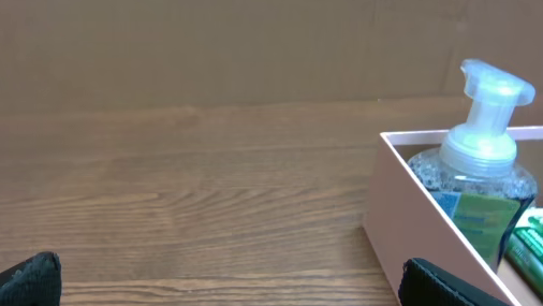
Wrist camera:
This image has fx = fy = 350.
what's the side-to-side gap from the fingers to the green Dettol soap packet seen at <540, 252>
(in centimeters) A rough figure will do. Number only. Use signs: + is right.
24
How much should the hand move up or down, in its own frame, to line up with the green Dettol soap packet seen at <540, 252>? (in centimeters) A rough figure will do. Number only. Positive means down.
12
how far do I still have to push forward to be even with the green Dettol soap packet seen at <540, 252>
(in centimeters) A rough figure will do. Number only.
14
